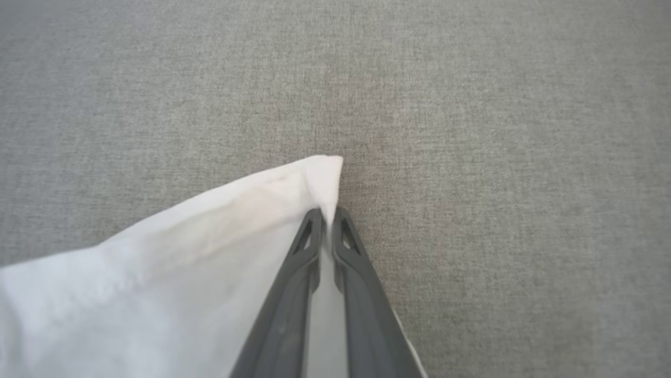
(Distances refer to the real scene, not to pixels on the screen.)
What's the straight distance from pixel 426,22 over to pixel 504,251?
108 mm.
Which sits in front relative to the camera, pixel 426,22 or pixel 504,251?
Pixel 504,251.
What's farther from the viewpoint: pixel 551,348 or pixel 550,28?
Pixel 550,28.
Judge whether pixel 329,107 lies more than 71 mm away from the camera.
Yes.
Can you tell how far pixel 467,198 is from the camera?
99 mm.
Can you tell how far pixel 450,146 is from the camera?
104 mm.
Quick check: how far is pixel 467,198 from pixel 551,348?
61 mm.
